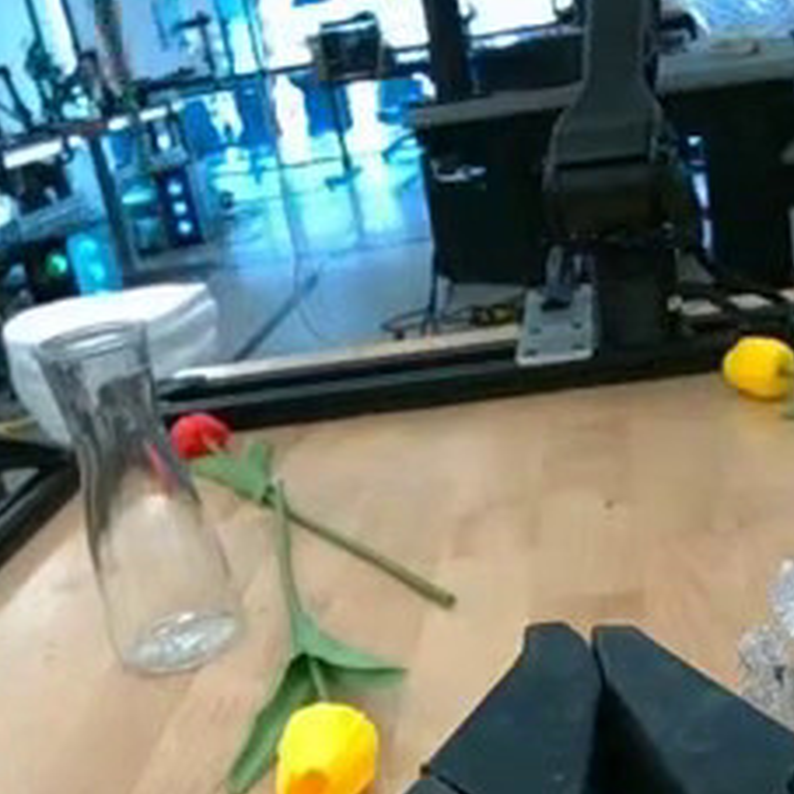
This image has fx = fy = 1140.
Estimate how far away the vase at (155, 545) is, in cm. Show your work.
Actual span ≈ 14.9 cm
Edge pixels: (100, 330), (187, 669)
Span in pixels = √((187 − 100)² + (669 − 330)²) = 350 px
Distance from the camera = focal length × actual span / span in pixels = 1140 × 14.9 / 350 = 48.5 cm
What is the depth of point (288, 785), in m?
0.359
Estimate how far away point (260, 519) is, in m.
0.642
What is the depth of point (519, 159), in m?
1.339
